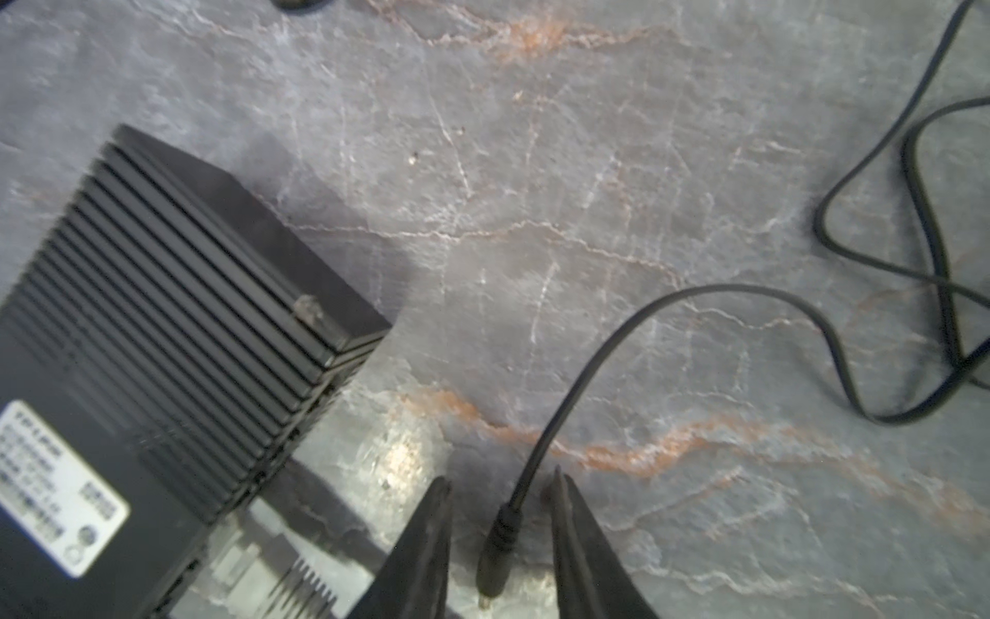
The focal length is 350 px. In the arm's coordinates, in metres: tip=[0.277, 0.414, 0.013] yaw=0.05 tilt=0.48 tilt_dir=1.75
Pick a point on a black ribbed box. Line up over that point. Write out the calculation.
Black ribbed box: pixel (161, 349)
Going straight down, the gripper lands at: (497, 488)
Error right in the image ≈ -0.073 m
Error up in the image ≈ 0.040 m
Image right, in the arm's axes = (cos(yaw), sin(yaw)) = (cos(0.05), sin(0.05)) = (0.999, 0.050)
Image up, in the arm's axes = (-sin(yaw), cos(yaw)) = (-0.050, 0.999)
Move = error right × image right + error up × image up = -0.073 × (0.999, 0.050) + 0.040 × (-0.050, 0.999) = (-0.075, 0.036) m
New position = tip + move = (0.277, 0.414) + (-0.075, 0.036) = (0.202, 0.450) m
Length of the move = √((-0.075)² + 0.036²) = 0.083 m
Already lined up (within 0.02 m)? 0.083 ≥ 0.02, so no
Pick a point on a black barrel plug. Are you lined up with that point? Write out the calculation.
Black barrel plug: pixel (498, 548)
Going straight down, the gripper lands at: (497, 488)
Error right in the image ≈ 0.000 m
Error up in the image ≈ -0.015 m
Image right, in the arm's axes = (cos(yaw), sin(yaw)) = (cos(0.05), sin(0.05)) = (0.999, 0.050)
Image up, in the arm's axes = (-sin(yaw), cos(yaw)) = (-0.050, 0.999)
Move = error right × image right + error up × image up = 0.000 × (0.999, 0.050) + (-0.015) × (-0.050, 0.999) = (0.001, -0.015) m
New position = tip + move = (0.277, 0.414) + (0.001, -0.015) = (0.278, 0.399) m
Length of the move = √(0.001² + (-0.015)²) = 0.015 m
Lined up (within 0.02 m)? 0.015 < 0.02, so yes
